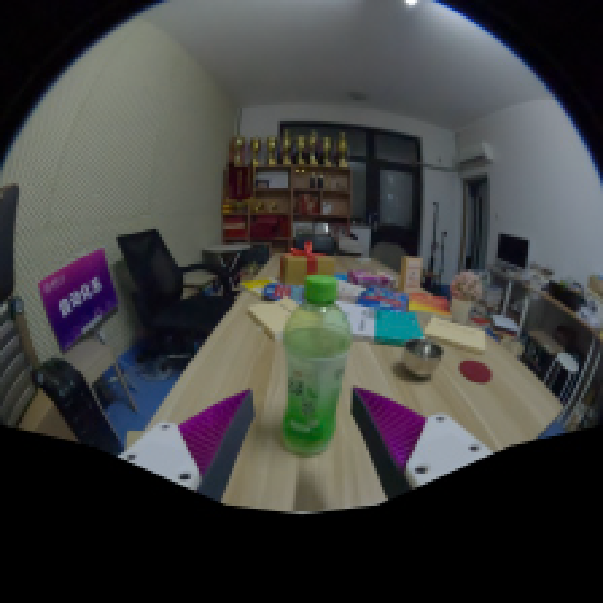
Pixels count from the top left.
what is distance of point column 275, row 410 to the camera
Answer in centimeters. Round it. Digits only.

32

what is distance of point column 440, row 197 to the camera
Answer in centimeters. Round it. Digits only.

303

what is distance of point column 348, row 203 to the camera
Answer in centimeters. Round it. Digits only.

300

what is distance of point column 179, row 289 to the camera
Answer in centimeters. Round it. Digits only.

149

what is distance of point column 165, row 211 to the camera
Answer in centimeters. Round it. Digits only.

169

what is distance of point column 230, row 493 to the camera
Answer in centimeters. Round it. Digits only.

18

